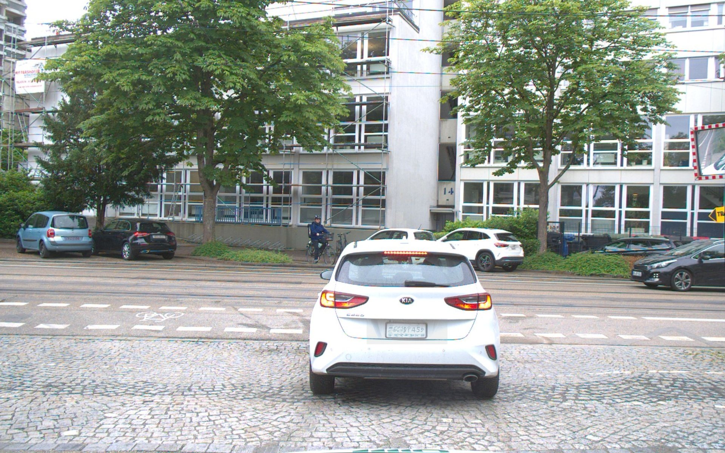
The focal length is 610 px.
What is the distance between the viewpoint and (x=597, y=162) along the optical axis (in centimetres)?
3568

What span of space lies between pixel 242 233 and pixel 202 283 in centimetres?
1802

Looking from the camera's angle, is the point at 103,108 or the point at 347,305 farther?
the point at 103,108

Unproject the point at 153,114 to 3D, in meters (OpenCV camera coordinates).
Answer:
(-8.47, -4.06, 24.07)

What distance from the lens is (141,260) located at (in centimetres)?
2193

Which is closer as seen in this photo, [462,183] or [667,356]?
[667,356]

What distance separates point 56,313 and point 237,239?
22.2 metres

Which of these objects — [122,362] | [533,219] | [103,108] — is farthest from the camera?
[533,219]

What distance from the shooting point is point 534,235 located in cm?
2997

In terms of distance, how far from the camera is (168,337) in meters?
9.00

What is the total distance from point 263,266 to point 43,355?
1395 cm

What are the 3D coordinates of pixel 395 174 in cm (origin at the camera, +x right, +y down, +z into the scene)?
(141, -239, 3134)

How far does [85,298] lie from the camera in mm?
11896

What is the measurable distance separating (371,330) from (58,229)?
19.5 metres

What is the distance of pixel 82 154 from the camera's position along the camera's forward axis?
26.1 metres

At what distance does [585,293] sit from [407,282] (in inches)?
453

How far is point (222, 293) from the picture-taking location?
12965mm

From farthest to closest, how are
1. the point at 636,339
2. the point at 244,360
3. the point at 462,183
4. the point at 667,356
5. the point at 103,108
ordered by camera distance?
the point at 462,183
the point at 103,108
the point at 636,339
the point at 667,356
the point at 244,360

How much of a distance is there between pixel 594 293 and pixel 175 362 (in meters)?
11.5

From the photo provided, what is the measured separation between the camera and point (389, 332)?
17.2 ft

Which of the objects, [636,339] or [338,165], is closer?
[636,339]

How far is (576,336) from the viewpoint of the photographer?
9.71m

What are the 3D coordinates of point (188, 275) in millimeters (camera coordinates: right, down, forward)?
(-4936, 1374, 16689)
